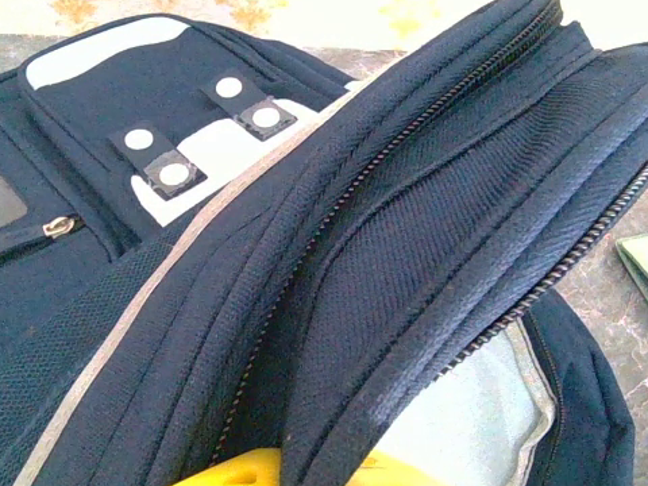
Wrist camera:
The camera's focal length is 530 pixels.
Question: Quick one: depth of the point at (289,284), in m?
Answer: Approximately 0.094 metres.

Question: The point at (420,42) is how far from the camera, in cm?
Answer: Its depth is about 52.2 centimetres.

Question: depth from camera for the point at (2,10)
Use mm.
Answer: About 413 millimetres from the camera.

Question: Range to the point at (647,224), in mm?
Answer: Maybe 445 millimetres.

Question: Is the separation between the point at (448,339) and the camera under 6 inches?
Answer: yes

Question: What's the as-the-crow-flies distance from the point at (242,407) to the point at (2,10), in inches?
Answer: roughly 17.9 inches

